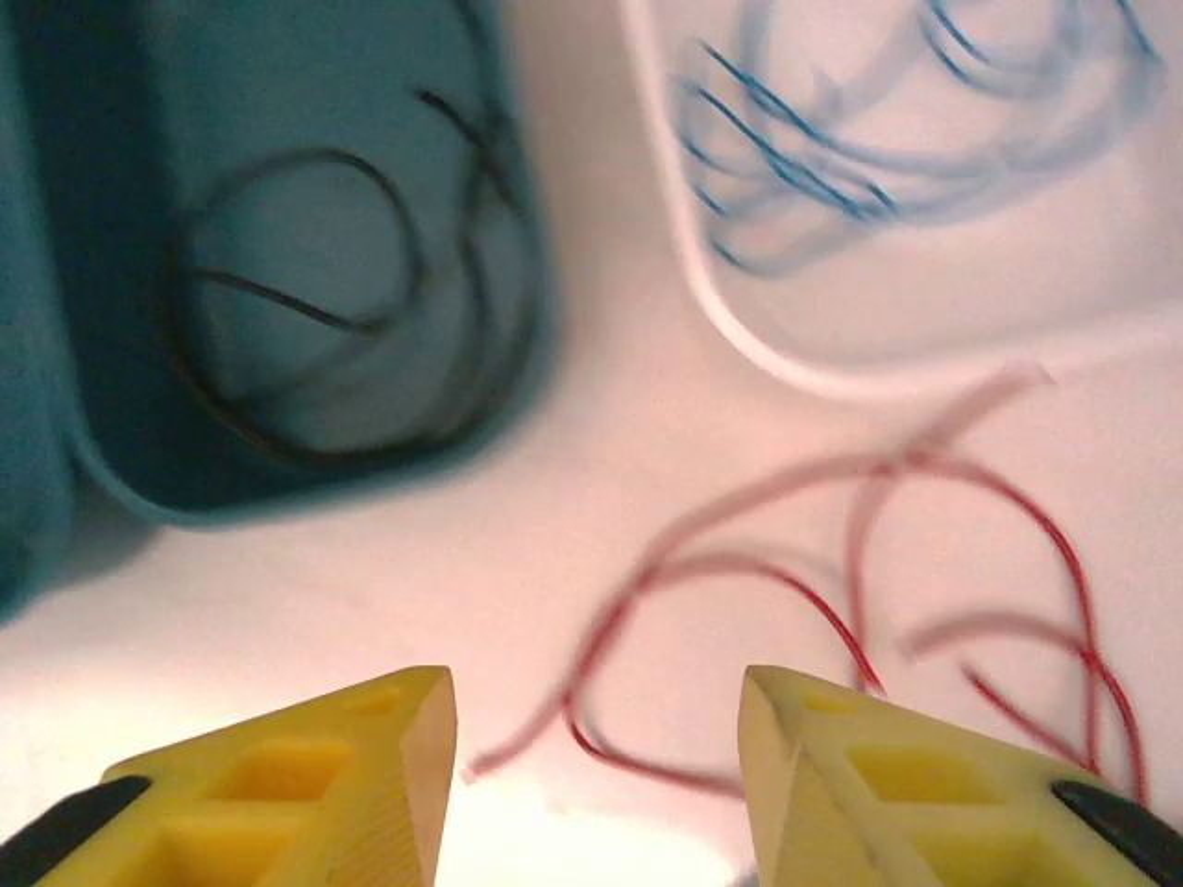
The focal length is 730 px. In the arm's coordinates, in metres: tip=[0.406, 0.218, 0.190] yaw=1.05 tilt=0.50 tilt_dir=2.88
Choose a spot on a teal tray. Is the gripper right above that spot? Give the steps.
Teal tray: at (280, 95)
Spot straight below the gripper: (661, 542)
Error right in the picture ≈ -0.149 m
Error up in the picture ≈ 0.173 m
Picture right, in the arm's axes = (cos(yaw), sin(yaw)) = (cos(1.05), sin(1.05)) = (0.498, 0.867)
Picture up, in the arm's axes = (-sin(yaw), cos(yaw)) = (-0.867, 0.498)
Move = error right × picture right + error up × picture up = -0.149 × (0.498, 0.867) + 0.173 × (-0.867, 0.498) = (-0.224, -0.043) m
New position = tip + move = (0.406, 0.218) + (-0.224, -0.043) = (0.182, 0.175) m
Distance to move = √((-0.224)² + (-0.043)²) = 0.228 m
Lined up (within 0.02 m)? 0.228 ≥ 0.02, so no
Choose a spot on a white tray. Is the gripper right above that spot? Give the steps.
White tray: at (694, 259)
Spot straight below the gripper: (661, 542)
Error right in the picture ≈ 0.012 m
Error up in the picture ≈ 0.102 m
Picture right, in the arm's axes = (cos(yaw), sin(yaw)) = (cos(1.05), sin(1.05)) = (0.498, 0.867)
Picture up, in the arm's axes = (-sin(yaw), cos(yaw)) = (-0.867, 0.498)
Move = error right × picture right + error up × picture up = 0.012 × (0.498, 0.867) + 0.102 × (-0.867, 0.498) = (-0.082, 0.061) m
New position = tip + move = (0.406, 0.218) + (-0.082, 0.061) = (0.324, 0.279) m
Distance to move = √((-0.082)² + 0.061²) = 0.102 m
Lined up (within 0.02 m)? 0.102 ≥ 0.02, so no
